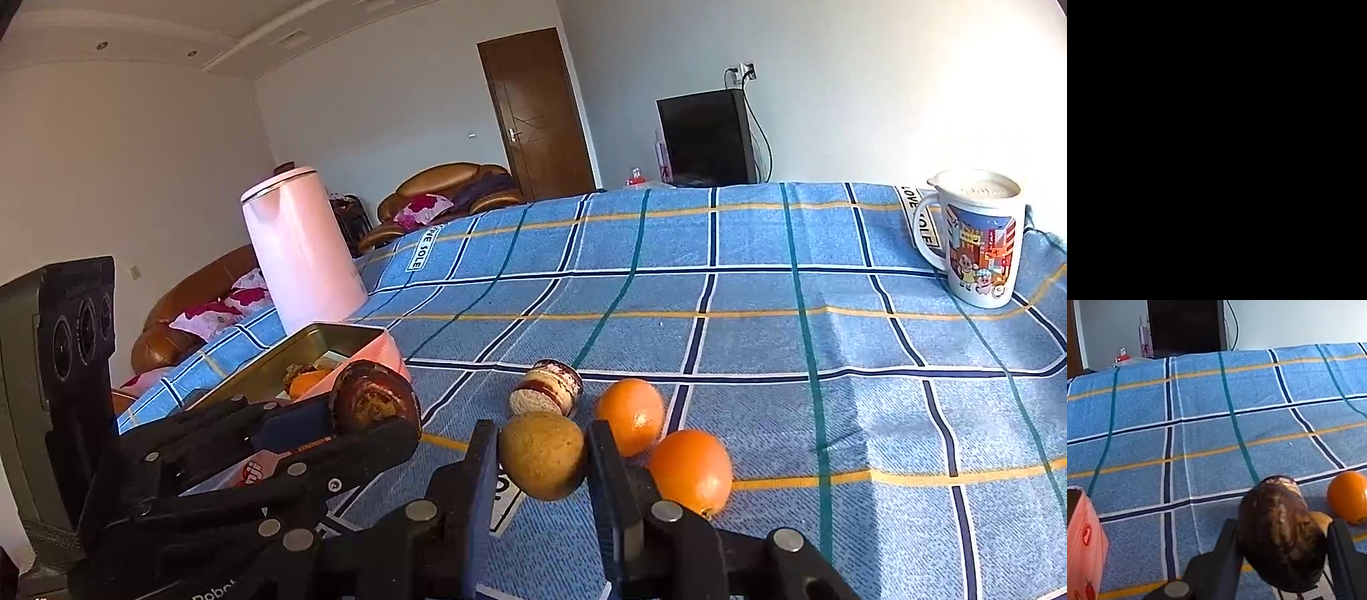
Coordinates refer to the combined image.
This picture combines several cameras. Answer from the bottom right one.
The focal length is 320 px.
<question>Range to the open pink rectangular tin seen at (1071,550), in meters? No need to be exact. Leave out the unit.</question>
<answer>0.17</answer>
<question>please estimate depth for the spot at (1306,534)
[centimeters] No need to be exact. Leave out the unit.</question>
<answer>10</answer>
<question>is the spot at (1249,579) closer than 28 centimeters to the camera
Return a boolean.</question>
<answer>true</answer>
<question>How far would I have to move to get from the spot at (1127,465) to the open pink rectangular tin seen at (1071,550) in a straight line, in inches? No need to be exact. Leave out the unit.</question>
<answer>6</answer>
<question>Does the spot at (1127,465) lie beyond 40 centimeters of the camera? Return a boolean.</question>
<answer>false</answer>
